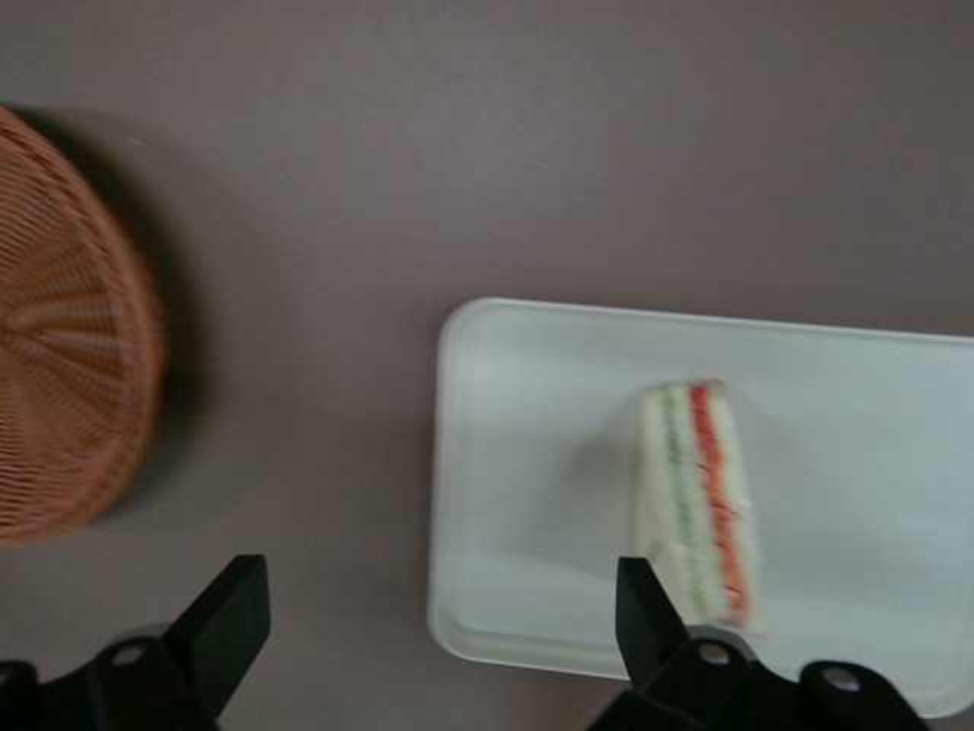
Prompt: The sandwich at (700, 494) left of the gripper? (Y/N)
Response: N.

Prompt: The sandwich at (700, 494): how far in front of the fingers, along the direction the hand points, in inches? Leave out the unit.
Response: 6.3

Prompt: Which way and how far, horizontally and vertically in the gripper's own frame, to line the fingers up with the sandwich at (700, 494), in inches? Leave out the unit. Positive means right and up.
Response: (5.1, -1.7)

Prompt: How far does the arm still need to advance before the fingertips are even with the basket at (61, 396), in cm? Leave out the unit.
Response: 24.5

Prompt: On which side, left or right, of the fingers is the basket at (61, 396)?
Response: left

